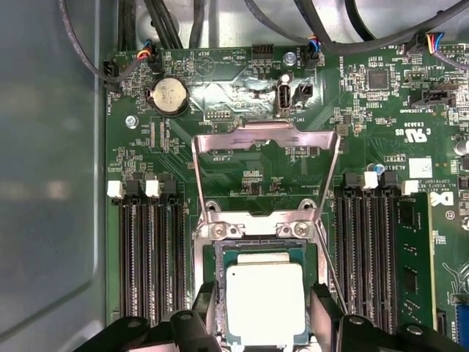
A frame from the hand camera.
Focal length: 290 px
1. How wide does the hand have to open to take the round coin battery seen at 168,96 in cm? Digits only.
2.4
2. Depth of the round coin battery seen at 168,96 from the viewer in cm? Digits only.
16.7
